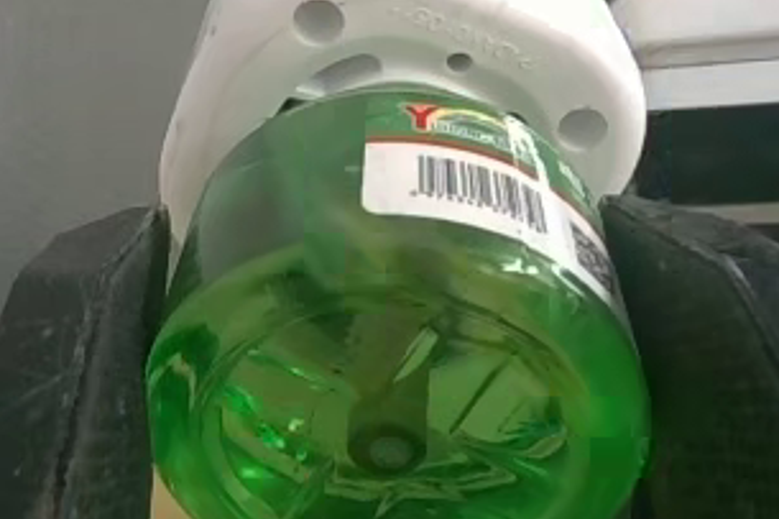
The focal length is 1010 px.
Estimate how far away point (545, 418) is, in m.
0.083
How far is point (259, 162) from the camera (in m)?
0.093
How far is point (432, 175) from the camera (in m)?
0.083
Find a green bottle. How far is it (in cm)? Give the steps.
Pixel: (397, 387)
Edge pixels: (157, 341), (629, 341)
Apparent size = 629 − 157 = 472 px
Physical size ≈ 3.9 cm
Depth = focal length × physical size / apparent size = 1010 × 3.9 / 472 = 8.3 cm
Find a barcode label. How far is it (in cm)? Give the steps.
Pixel: (448, 177)
Edge pixels: (417, 166), (545, 208)
Apparent size = √((545 − 417)² + (208 − 166)²) = 135 px
Physical size ≈ 1.1 cm
Depth = focal length × physical size / apparent size = 1010 × 1.1 / 135 = 8.2 cm
